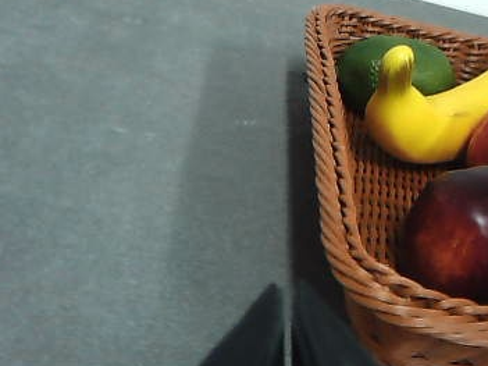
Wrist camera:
**Suppose the picture is rotated 360 degrees. Which side of the gripper would the plum then be on, left or right?**
Right

**Could the gripper sweep through the whole right half of the photo and hit the banana?**
Yes

